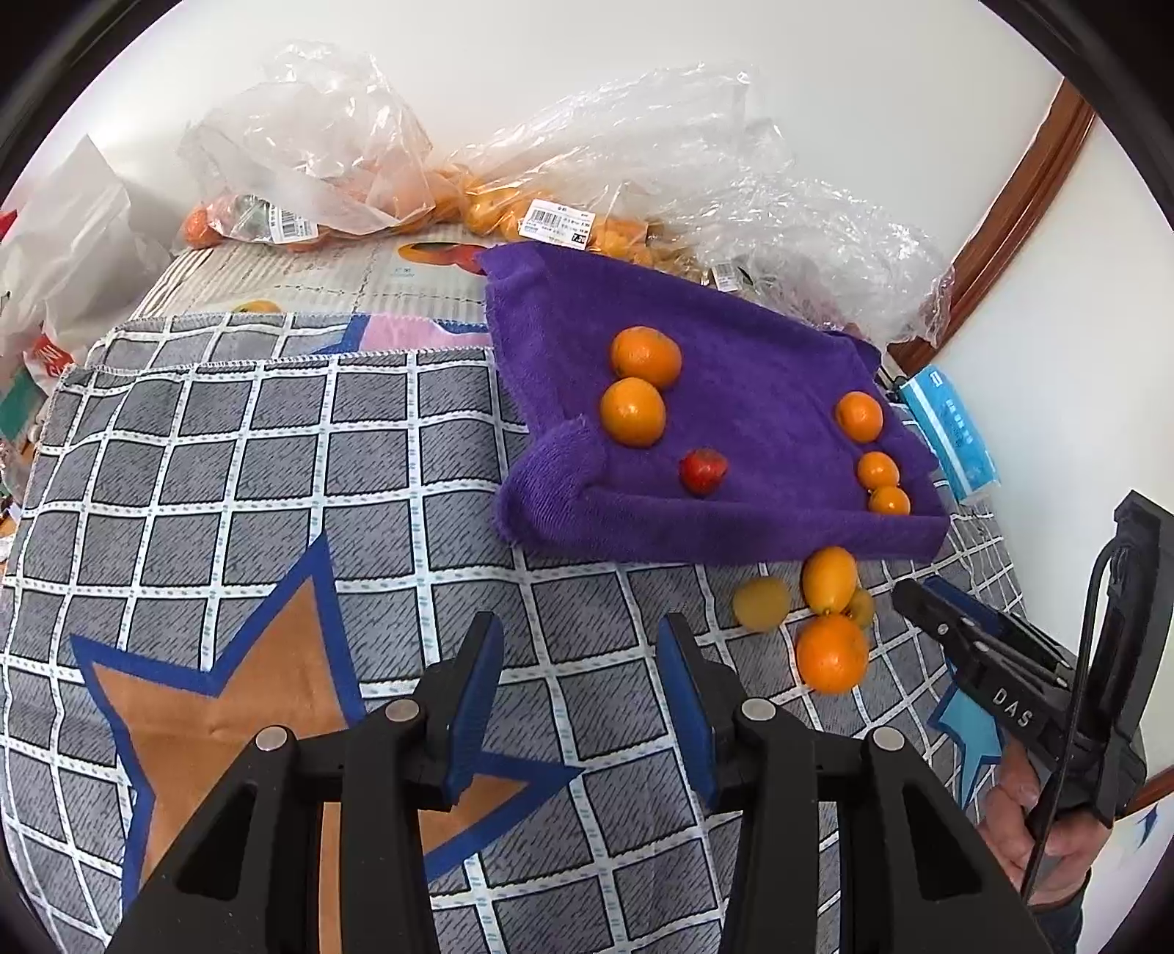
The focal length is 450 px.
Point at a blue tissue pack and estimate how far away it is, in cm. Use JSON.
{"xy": [960, 448], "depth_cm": 35.1}
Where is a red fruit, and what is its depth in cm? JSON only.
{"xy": [703, 468], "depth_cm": 21.0}
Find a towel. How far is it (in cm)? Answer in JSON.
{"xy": [760, 385], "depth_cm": 31.2}
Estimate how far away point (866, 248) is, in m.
0.281
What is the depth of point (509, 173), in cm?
28.6
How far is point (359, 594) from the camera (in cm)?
14.6
